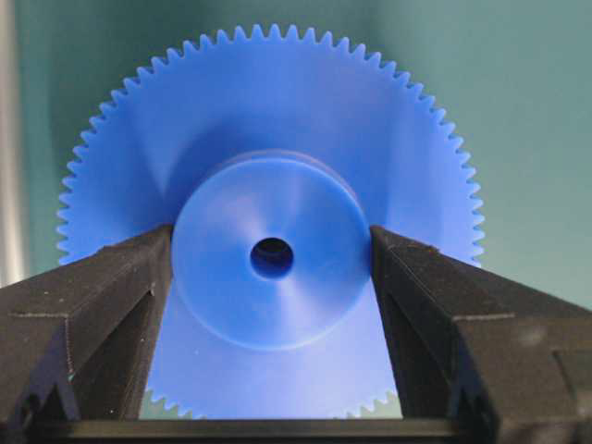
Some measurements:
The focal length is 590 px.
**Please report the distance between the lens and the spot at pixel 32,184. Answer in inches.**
8 inches

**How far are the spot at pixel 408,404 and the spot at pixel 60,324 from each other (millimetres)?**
76 millimetres

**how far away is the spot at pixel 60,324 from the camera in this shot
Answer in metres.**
0.10 metres

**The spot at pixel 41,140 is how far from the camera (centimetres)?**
19 centimetres

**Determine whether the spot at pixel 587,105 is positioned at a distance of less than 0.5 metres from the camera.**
Yep

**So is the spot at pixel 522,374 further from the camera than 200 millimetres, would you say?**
Nope

